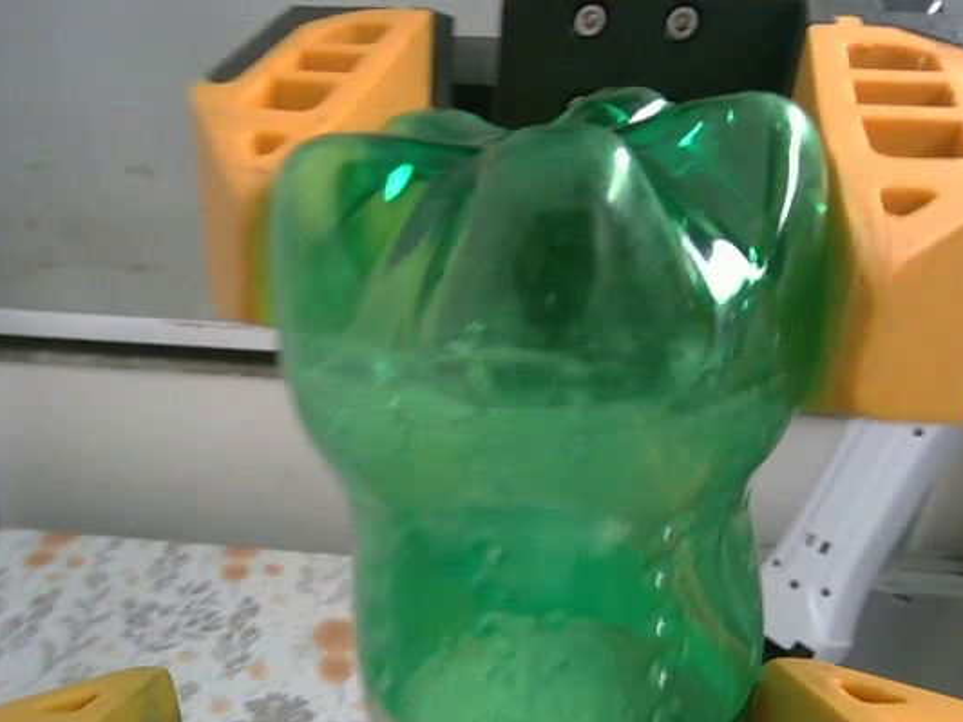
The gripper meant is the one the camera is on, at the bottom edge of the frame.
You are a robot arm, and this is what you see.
my fingertips and the green bottle at x=556, y=326: how far apart? Answer: Around 57 mm
